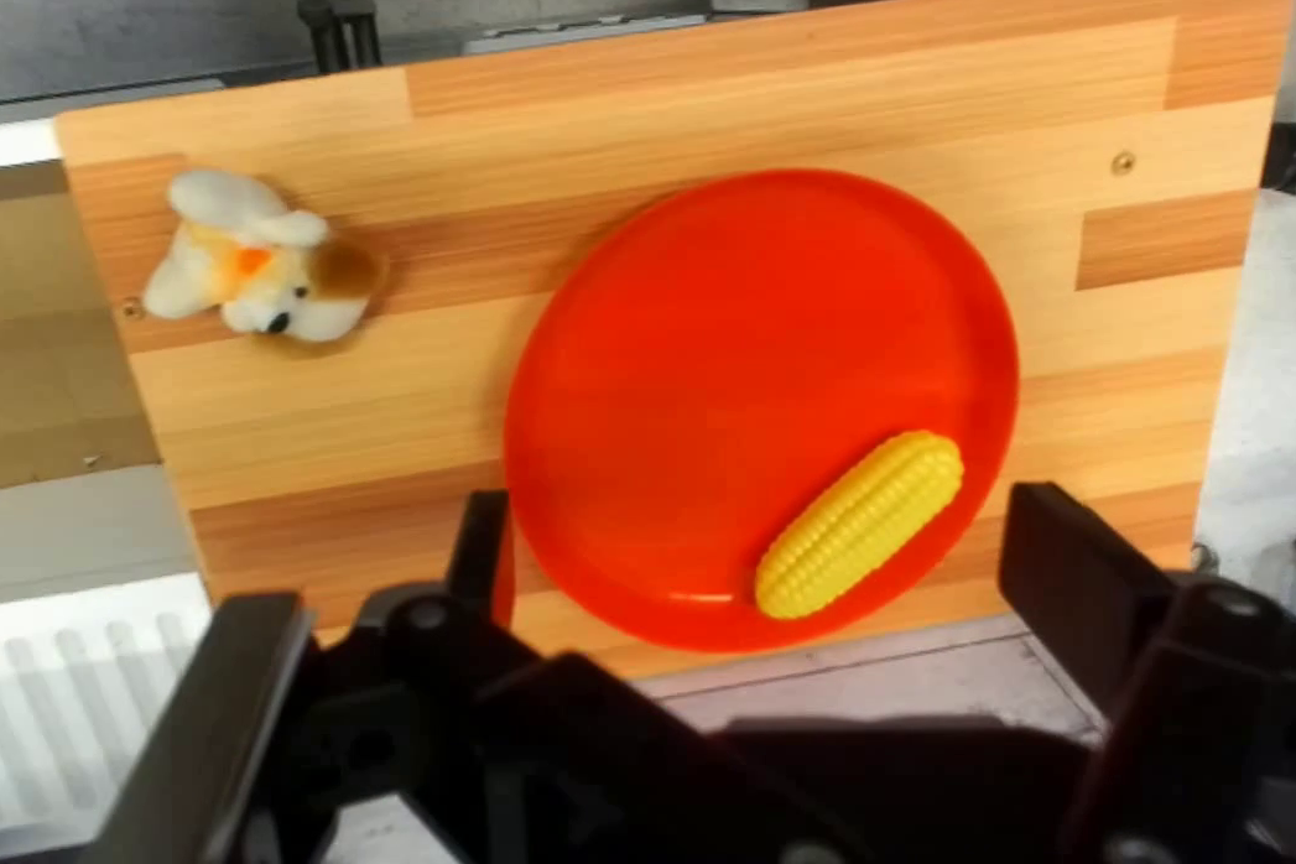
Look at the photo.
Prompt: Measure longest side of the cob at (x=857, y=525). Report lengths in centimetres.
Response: 9.7 cm

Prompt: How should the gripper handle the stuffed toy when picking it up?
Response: It should close gently around the toy's body, since the toy appears soft and could be squashed by excessive force.

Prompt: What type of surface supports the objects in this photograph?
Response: The objects rest on a wooden board made of light and darker brown strips.

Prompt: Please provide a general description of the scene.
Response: A round red plate rests on a striped wooden board, with a yellow corn cob lying on the plate. A small white and brown plush dog lies on the board to the left of the plate. Dark gripper fingers are visible along the lower part of the view.

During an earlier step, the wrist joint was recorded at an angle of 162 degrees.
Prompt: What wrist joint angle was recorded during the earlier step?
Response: 162 degrees

